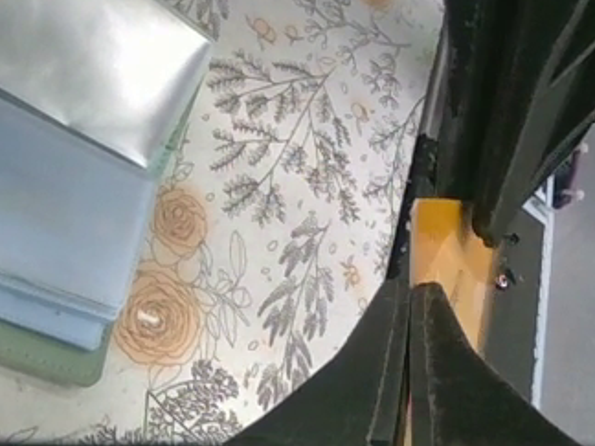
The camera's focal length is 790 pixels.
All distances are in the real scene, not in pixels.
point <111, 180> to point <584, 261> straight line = 369 mm
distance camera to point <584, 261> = 546 mm
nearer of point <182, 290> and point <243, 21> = Point <182, 290>
